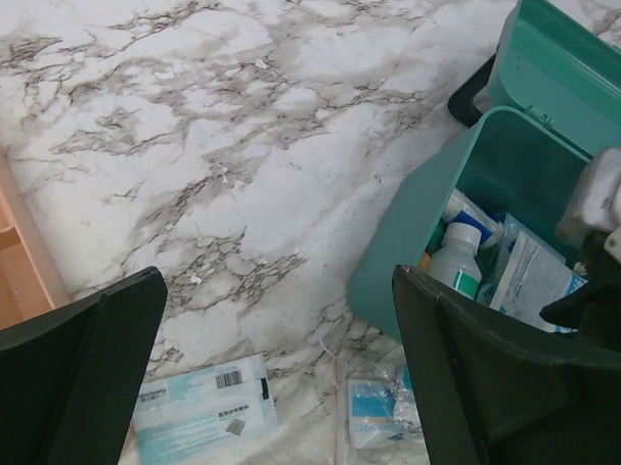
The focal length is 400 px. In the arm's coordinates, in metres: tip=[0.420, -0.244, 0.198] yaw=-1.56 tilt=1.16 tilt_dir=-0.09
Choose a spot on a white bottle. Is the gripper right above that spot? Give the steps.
White bottle: pixel (453, 266)
Spot straight below the gripper: (239, 307)
Gap right in the image ≈ 0.164 m
Gap up in the image ≈ 0.029 m
Image right, in the arm's axes = (cos(yaw), sin(yaw)) = (cos(-1.56), sin(-1.56)) = (0.011, -1.000)
Image up, in the arm's axes = (-sin(yaw), cos(yaw)) = (1.000, 0.011)
Move = gap right * image right + gap up * image up = 0.164 * (0.011, -1.000) + 0.029 * (1.000, 0.011) = (0.031, -0.164) m
Target = tip + move = (0.420, -0.244) + (0.031, -0.164) = (0.451, -0.408) m
Length of the move = sqrt(0.031^2 + (-0.164)^2) = 0.167 m
Lined up (within 0.02 m)? 0.167 >= 0.02, so no
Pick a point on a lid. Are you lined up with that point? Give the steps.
Lid: pixel (462, 232)
Spot straight below the gripper: (239, 307)
Gap right in the image ≈ 0.180 m
Gap up in the image ≈ 0.059 m
Image right, in the arm's axes = (cos(yaw), sin(yaw)) = (cos(-1.56), sin(-1.56)) = (0.011, -1.000)
Image up, in the arm's axes = (-sin(yaw), cos(yaw)) = (1.000, 0.011)
Move = gap right * image right + gap up * image up = 0.180 * (0.011, -1.000) + 0.059 * (1.000, 0.011) = (0.061, -0.179) m
Target = tip + move = (0.420, -0.244) + (0.061, -0.179) = (0.481, -0.423) m
Length of the move = sqrt(0.061^2 + (-0.179)^2) = 0.189 m
Lined up (within 0.02 m)? 0.189 >= 0.02, so no
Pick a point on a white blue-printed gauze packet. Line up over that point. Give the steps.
White blue-printed gauze packet: pixel (204, 411)
Spot straight below the gripper: (239, 307)
Gap right in the image ≈ -0.024 m
Gap up in the image ≈ -0.075 m
Image right, in the arm's axes = (cos(yaw), sin(yaw)) = (cos(-1.56), sin(-1.56)) = (0.011, -1.000)
Image up, in the arm's axes = (-sin(yaw), cos(yaw)) = (1.000, 0.011)
Move = gap right * image right + gap up * image up = -0.024 * (0.011, -1.000) + (-0.075) * (1.000, 0.011) = (-0.075, 0.023) m
Target = tip + move = (0.420, -0.244) + (-0.075, 0.023) = (0.345, -0.221) m
Length of the move = sqrt((-0.075)^2 + 0.023^2) = 0.078 m
Already lined up (within 0.02 m)? 0.078 >= 0.02, so no
